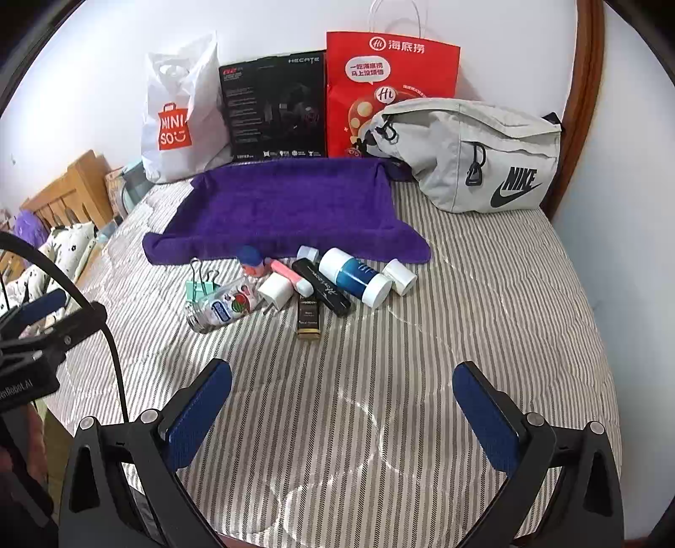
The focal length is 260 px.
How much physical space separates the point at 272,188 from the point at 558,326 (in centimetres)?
49.3

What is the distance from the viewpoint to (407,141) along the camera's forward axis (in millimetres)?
338

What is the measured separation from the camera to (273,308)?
27.8 cm

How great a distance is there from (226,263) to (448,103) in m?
0.372

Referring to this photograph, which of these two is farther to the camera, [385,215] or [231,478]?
[385,215]

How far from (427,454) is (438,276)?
203mm

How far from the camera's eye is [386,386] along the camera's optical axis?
0.222 m

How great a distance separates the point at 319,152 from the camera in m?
0.477

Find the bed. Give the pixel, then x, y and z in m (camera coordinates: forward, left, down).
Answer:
(464, 337), at (0.253, -0.131, 0.055)

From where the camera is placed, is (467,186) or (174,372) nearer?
(174,372)

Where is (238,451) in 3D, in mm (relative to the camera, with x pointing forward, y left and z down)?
(183, 92, 146)

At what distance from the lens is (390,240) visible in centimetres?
29.7

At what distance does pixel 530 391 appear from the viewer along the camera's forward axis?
20.9 centimetres

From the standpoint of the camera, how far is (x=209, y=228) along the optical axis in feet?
1.175

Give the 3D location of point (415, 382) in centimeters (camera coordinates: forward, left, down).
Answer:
(22.3, -6.8, 9.0)

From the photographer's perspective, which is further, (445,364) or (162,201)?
(162,201)

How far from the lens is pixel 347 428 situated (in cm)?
20.1

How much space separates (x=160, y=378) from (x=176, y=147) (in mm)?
447

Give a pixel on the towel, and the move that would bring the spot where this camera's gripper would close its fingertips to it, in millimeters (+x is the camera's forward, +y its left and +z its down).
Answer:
(287, 211), offset (246, 85, -151)
